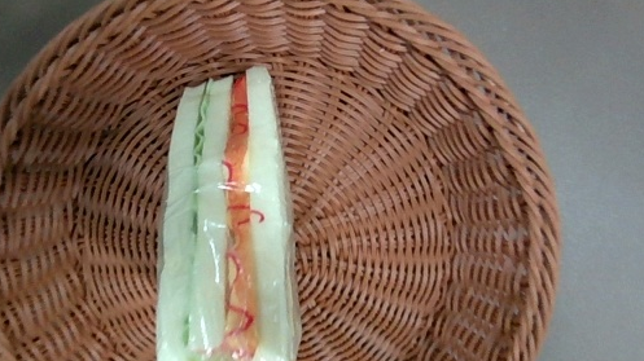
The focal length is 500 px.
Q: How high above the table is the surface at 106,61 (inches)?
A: 1.6 inches
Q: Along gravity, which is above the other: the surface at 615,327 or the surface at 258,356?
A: The surface at 258,356
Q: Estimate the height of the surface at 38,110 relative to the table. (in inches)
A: 2.0 inches
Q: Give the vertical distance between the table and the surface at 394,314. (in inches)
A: 0.7 inches
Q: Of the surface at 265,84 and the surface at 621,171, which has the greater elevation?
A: The surface at 265,84
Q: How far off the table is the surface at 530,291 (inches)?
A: 2.4 inches
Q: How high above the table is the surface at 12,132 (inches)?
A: 2.3 inches
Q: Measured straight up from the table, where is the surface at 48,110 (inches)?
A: 1.8 inches
